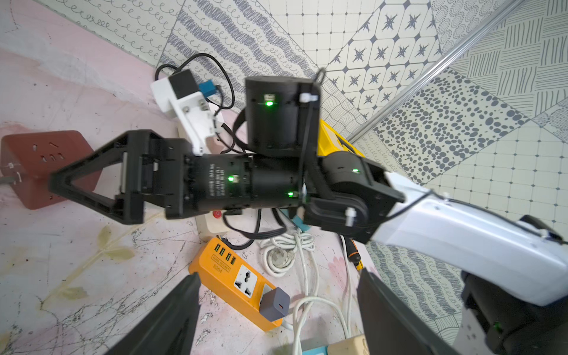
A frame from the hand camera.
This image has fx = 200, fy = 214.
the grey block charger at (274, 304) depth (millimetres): 277
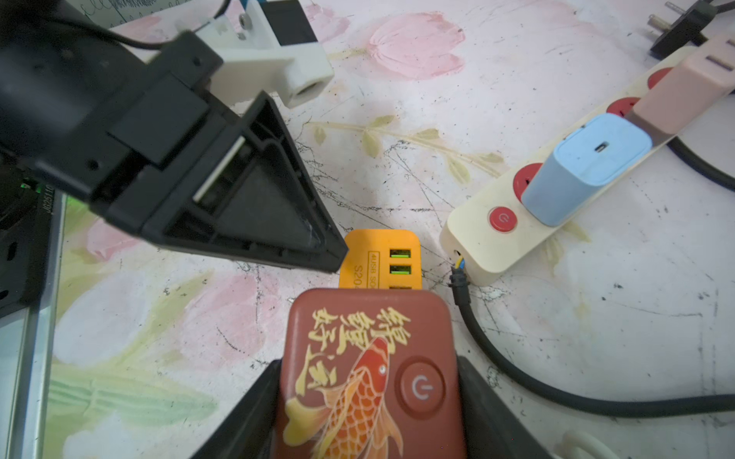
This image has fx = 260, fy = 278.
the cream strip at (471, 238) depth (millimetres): 161
